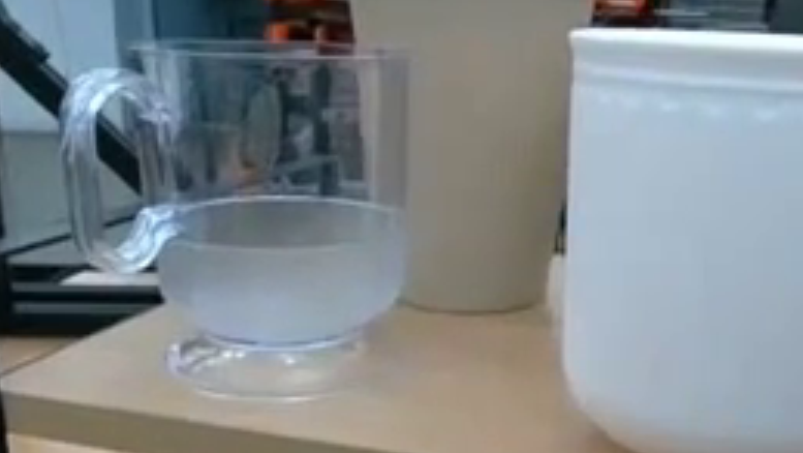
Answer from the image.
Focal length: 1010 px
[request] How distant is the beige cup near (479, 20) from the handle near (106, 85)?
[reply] 0.111 m.
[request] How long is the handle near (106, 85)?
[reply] 0.044 m.
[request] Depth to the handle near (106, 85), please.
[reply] 0.217 m.
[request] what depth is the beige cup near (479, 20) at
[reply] 0.288 m.
